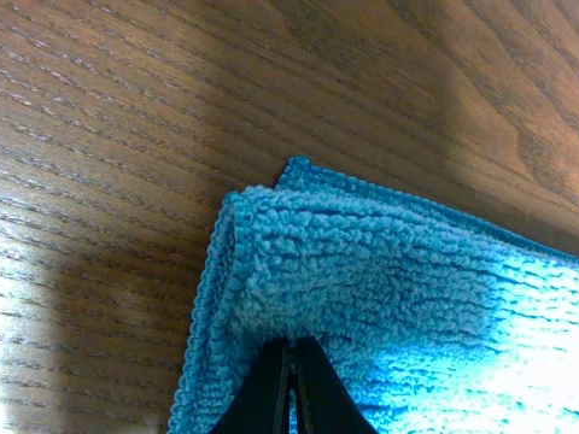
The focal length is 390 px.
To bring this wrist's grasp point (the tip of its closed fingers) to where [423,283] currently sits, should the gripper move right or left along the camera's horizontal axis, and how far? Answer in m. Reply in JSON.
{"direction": "right", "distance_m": 0.036}

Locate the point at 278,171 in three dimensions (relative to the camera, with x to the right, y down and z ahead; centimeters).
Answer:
(-0.3, -1.1, 9.3)

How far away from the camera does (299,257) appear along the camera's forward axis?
8.5 centimetres

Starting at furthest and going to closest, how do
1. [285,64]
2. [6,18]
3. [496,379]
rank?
[496,379], [285,64], [6,18]

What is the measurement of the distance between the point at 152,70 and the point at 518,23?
0.342 feet

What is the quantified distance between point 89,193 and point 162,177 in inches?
0.58

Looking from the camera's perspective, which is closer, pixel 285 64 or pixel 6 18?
pixel 6 18

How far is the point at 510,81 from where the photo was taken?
11.6cm

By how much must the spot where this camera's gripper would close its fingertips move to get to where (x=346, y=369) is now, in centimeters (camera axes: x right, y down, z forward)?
(1.6, 0.4, 0.3)

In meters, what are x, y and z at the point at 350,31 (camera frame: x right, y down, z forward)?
(0.015, -0.045, 0.095)

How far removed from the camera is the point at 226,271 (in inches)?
3.34

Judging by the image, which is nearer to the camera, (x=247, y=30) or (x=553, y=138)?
(x=247, y=30)

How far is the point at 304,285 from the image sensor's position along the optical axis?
8.7cm

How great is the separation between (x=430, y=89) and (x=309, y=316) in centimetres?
6.8

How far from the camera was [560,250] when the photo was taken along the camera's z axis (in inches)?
5.36

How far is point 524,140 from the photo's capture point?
0.122 m

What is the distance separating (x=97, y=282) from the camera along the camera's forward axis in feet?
0.268

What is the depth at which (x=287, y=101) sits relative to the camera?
0.092 meters

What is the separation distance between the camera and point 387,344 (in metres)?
0.101

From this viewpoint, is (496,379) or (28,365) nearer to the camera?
(28,365)

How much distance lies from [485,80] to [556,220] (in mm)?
57

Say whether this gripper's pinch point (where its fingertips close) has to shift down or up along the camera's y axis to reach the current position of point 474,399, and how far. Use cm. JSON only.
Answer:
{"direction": "down", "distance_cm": 2.2}

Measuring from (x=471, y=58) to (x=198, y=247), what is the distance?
90mm

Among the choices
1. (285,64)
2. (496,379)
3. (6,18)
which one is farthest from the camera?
(496,379)

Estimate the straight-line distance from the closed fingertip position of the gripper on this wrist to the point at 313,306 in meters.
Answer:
0.016

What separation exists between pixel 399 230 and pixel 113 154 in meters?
0.066

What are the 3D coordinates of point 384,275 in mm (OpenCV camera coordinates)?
(23, 14, 96)
